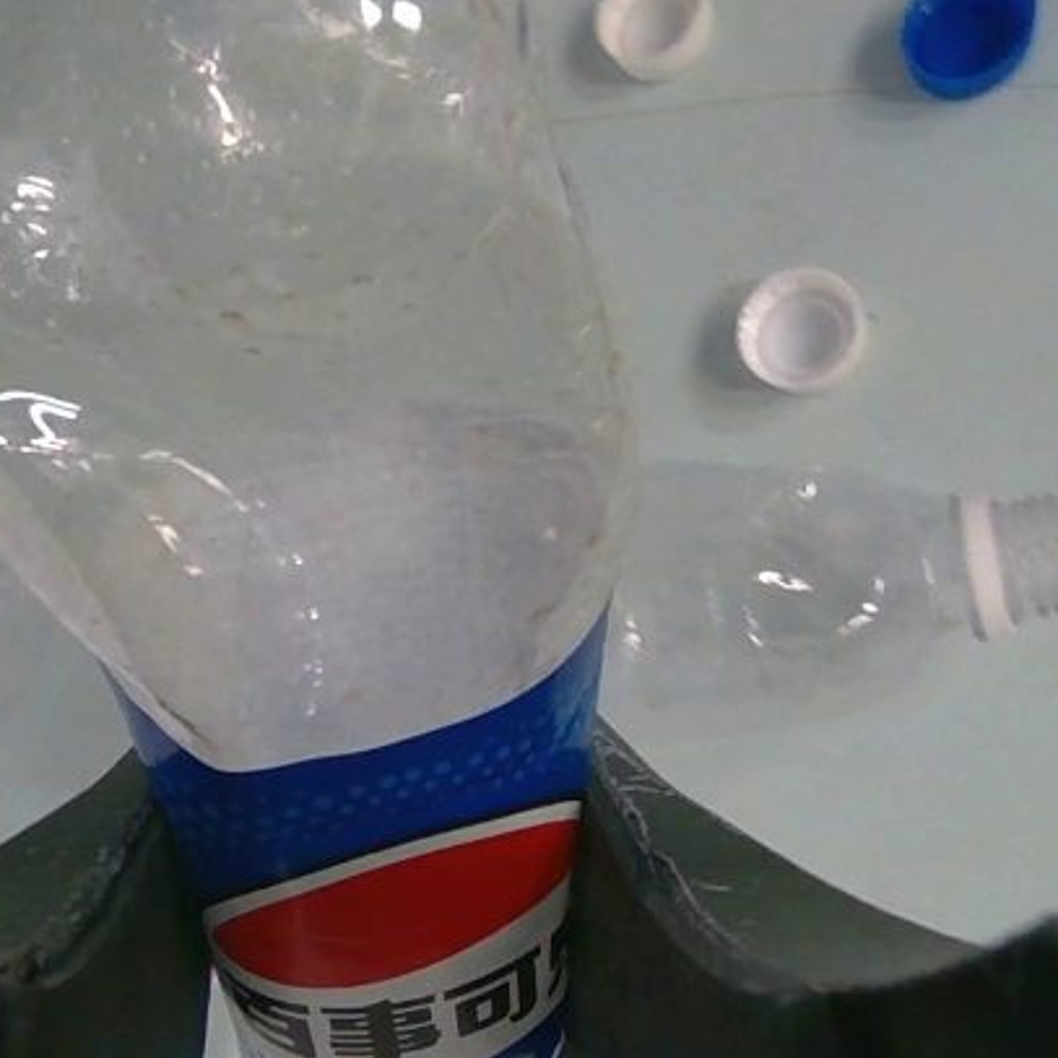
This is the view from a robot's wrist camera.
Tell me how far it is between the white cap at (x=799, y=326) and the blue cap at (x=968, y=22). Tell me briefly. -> 8.4 cm
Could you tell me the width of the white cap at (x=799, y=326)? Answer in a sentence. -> I'd put it at 3.2 cm.
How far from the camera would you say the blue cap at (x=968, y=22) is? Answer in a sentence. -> Its depth is about 27.9 cm.
